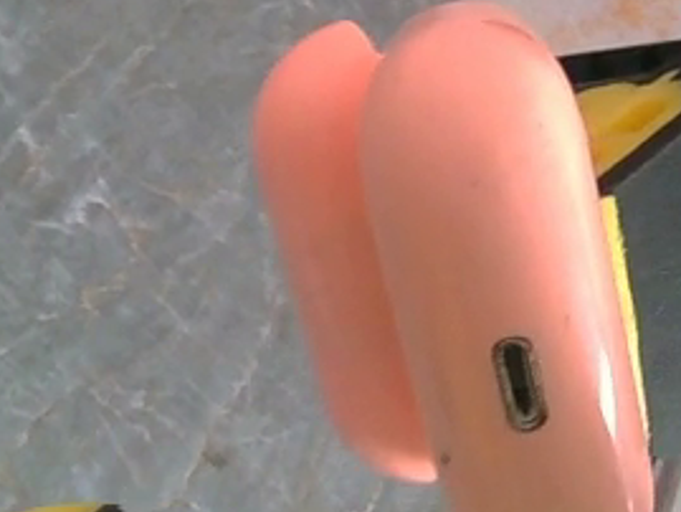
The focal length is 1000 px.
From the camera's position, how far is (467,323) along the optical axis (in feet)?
0.28

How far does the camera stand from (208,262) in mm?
393

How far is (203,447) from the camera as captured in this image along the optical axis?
14.44 inches

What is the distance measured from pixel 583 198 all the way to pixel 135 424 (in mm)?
285

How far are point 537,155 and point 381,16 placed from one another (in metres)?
0.48

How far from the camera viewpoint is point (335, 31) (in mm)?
114

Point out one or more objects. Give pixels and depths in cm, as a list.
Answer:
- pink charging case (454, 295): 8.3 cm

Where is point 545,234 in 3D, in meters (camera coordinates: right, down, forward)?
(0.017, -0.002, 0.080)

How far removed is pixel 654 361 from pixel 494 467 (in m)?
0.05

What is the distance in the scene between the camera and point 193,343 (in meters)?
0.38

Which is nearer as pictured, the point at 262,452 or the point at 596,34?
the point at 262,452

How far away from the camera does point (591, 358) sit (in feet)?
0.27

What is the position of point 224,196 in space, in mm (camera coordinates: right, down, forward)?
(-46, -24, 410)

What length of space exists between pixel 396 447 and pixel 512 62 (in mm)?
38

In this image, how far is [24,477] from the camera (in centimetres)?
31.1

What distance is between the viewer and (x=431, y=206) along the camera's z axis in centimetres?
8.2

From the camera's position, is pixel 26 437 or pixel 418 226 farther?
pixel 26 437
